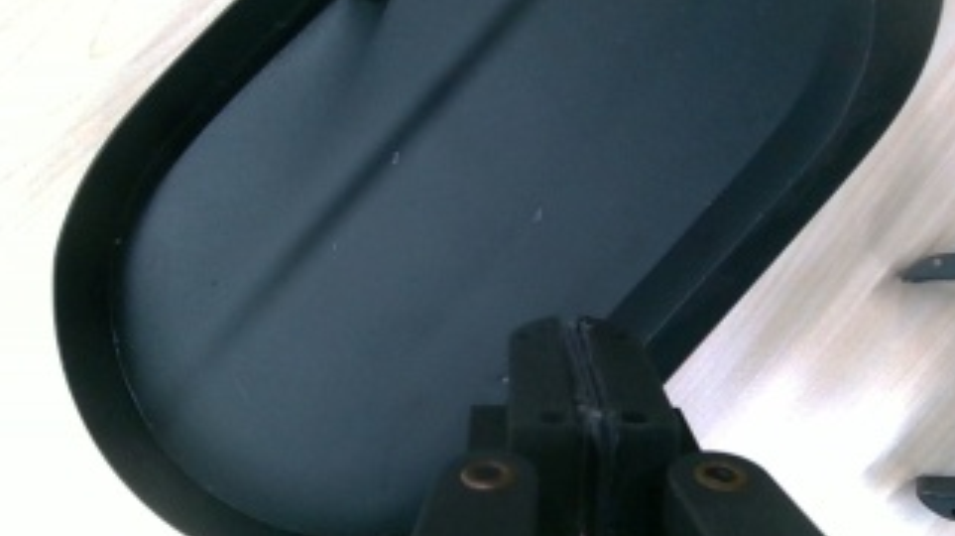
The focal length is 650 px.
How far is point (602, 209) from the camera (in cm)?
21.5
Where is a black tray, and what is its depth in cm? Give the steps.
Location: (429, 168)
Edge pixels: (58, 269), (763, 269)
Span in the image = 763 - 58 = 705 px
Real span ≈ 21.3 cm
Distance = focal length · real span / span in the image = 650 · 21.3 / 705 = 19.6 cm
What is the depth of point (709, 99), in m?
0.220
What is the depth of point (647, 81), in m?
0.215
